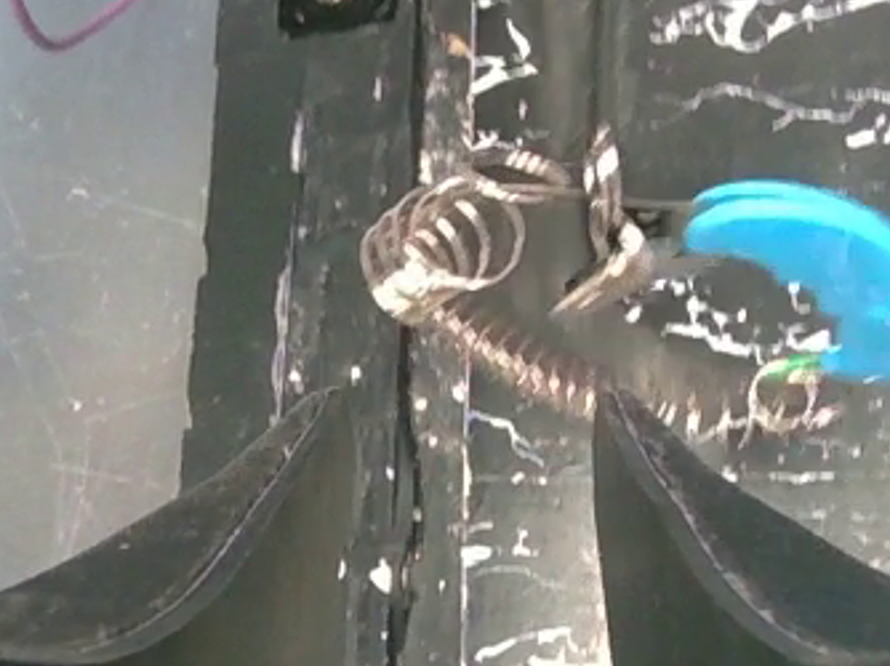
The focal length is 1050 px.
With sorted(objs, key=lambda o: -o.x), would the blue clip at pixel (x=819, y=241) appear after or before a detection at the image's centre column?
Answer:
before
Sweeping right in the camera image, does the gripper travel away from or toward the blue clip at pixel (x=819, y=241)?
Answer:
toward
